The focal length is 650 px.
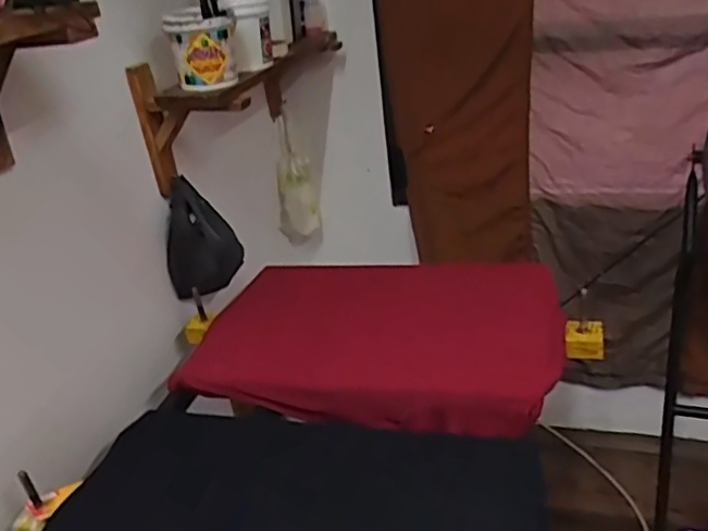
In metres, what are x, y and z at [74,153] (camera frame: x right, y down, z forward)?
(-0.484, -0.193, 1.126)

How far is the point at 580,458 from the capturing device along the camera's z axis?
178.6 centimetres

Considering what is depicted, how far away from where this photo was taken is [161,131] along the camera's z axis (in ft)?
3.972

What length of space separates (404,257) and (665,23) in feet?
2.844

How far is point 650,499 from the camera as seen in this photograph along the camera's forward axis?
6.138 ft

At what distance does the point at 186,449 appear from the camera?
0.996 m

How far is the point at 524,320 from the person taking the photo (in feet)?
4.000

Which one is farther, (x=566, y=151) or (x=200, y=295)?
(x=566, y=151)

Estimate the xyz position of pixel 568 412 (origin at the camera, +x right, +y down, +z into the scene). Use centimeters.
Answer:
(65.4, 45.0, 198.3)

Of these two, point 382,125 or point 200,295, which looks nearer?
point 200,295

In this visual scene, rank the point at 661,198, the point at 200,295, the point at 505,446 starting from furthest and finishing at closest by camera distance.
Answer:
the point at 661,198 > the point at 200,295 > the point at 505,446

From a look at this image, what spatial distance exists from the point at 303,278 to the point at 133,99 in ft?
1.607

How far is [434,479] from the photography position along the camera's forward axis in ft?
3.083

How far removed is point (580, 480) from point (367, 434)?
1.054m

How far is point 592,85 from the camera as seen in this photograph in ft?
5.040

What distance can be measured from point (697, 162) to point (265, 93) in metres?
0.998

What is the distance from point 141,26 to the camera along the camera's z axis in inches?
42.64

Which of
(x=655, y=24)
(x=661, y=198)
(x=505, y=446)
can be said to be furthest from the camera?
(x=661, y=198)

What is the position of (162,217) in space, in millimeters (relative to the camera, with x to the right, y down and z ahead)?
(-379, -96, 1287)

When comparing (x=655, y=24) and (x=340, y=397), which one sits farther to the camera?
(x=655, y=24)

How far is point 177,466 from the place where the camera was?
98.3 cm

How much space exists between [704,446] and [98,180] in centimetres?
182.0

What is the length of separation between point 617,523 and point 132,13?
166.7 cm
